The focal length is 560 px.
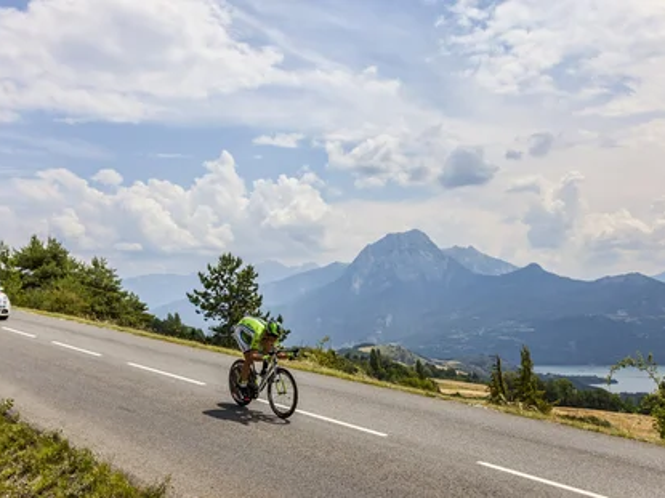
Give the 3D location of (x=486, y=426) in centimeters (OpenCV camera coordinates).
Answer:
(295, 341, 1058)

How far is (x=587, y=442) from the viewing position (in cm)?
959

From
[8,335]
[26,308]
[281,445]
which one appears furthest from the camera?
[26,308]

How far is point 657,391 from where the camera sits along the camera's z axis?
12.9 meters

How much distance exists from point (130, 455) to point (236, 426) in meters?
2.06

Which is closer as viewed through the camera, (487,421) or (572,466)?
(572,466)

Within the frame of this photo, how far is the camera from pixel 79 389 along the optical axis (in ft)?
41.7

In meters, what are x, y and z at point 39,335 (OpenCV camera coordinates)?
(-10.95, 3.26, 22.38)

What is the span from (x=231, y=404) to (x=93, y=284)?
58.8 m

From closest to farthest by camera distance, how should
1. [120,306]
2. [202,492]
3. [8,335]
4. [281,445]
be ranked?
[202,492] < [281,445] < [8,335] < [120,306]

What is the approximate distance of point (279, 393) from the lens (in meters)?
10.9

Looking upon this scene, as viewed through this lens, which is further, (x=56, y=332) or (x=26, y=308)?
(x=26, y=308)

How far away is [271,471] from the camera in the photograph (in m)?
7.61

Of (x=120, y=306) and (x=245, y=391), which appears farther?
(x=120, y=306)

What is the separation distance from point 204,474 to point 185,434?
201cm

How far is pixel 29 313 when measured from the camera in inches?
1324

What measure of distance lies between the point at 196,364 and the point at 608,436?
454 inches

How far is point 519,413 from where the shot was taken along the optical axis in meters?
12.2

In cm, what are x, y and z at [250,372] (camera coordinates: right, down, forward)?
(-158, 242, 1124)

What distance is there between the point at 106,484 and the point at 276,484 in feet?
6.60

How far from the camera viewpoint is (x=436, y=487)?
699cm

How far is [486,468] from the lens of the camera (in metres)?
7.78

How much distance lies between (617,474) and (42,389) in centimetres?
1126
